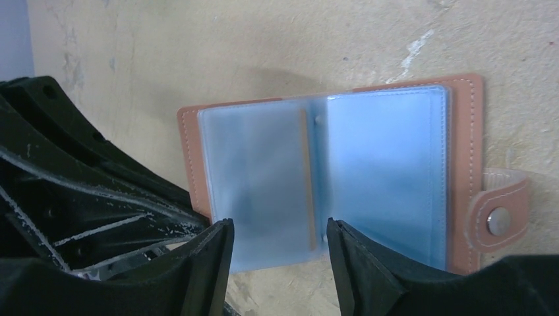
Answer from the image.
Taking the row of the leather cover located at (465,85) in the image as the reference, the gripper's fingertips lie below it.
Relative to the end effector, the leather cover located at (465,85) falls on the right.
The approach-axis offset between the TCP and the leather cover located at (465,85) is 1.0 inches.
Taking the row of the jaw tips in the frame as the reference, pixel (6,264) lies below it.
